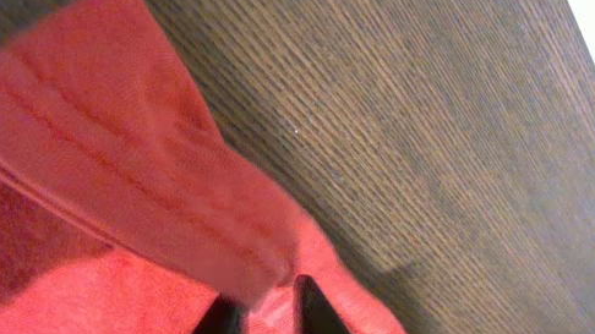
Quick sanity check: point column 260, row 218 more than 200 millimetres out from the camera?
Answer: no
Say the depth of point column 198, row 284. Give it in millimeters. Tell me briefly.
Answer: Depth: 103 millimetres.
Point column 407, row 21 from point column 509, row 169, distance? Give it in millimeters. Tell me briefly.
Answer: About 89 millimetres apart.
